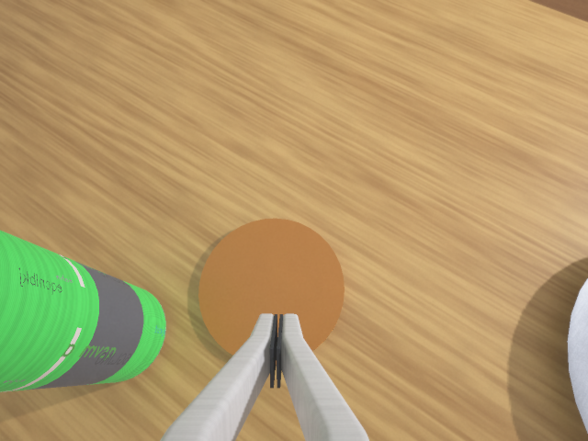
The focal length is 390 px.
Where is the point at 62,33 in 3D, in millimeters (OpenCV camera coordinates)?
(-189, -152, 315)

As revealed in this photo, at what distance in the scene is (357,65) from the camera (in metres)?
0.28

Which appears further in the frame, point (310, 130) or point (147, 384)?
point (310, 130)

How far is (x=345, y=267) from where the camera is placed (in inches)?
9.01

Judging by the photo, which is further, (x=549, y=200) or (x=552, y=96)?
(x=552, y=96)

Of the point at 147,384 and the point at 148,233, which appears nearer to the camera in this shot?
the point at 147,384

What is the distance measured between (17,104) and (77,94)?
46 millimetres

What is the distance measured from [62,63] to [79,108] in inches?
1.94

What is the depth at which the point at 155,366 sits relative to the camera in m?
0.22

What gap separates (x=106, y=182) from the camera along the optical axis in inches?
10.32

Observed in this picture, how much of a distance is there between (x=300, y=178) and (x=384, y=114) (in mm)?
74

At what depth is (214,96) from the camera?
0.28m

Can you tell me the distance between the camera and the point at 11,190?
0.872 ft

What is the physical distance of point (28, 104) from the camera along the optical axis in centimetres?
29.1

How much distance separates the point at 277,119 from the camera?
269 millimetres

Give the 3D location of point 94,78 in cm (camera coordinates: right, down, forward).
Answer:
(-15.3, -10.8, 29.5)

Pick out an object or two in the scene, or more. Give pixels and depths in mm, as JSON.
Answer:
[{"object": "coaster", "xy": [270, 282], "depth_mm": 225}, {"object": "can", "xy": [71, 322], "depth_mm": 138}]

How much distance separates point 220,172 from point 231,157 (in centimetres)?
1.3
